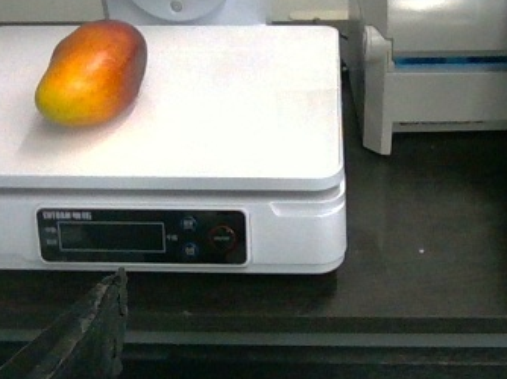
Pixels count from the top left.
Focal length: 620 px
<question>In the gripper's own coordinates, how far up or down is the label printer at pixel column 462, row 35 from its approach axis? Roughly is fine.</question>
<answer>down by 10 cm</answer>
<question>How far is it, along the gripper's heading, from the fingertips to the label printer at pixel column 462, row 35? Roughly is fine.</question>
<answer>about 41 cm</answer>
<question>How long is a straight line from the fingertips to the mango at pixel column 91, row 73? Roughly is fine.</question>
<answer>about 35 cm</answer>
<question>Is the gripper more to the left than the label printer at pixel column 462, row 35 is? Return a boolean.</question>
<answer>true</answer>
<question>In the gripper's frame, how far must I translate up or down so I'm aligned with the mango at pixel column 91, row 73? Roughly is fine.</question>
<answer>down by 9 cm</answer>
